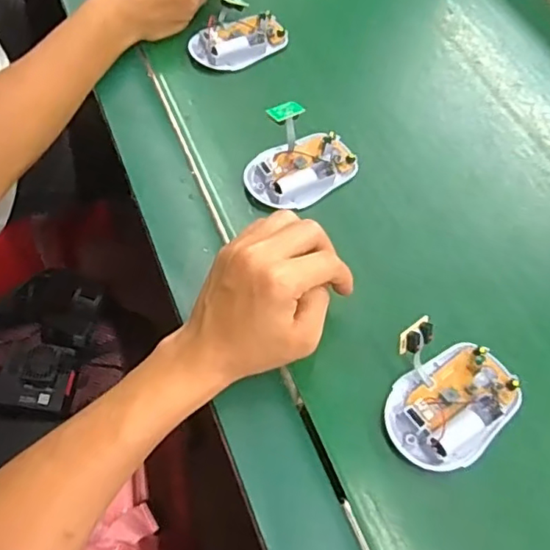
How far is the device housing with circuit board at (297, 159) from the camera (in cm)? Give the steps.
Opposite edges: (267, 111), (352, 179)
Physical span ≈ 8.8 cm
Apparent span = sqrt((352 - 267)^2 + (179 - 111)^2) = 109 px
Focal length ≈ 570 px
Depth = focal length * physical span / apparent span = 570 * 8.8 / 109 = 46.0 cm
